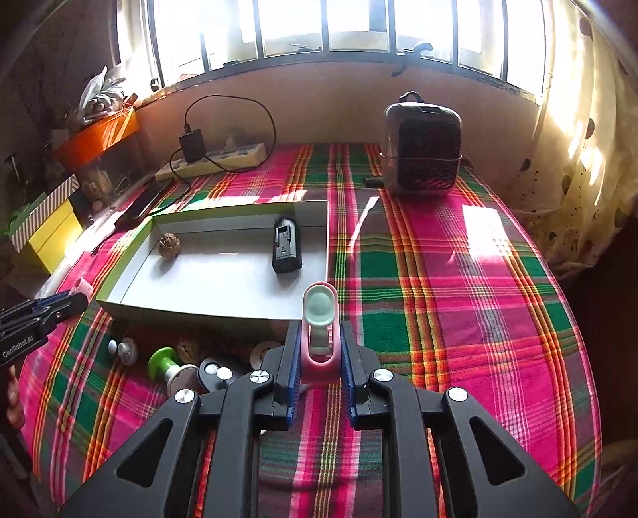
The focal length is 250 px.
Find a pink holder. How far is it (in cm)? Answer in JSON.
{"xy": [318, 373], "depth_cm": 10.2}
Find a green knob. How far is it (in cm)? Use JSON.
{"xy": [162, 358], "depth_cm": 15.1}
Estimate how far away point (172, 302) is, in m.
0.219
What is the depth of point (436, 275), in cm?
22.5
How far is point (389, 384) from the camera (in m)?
0.074
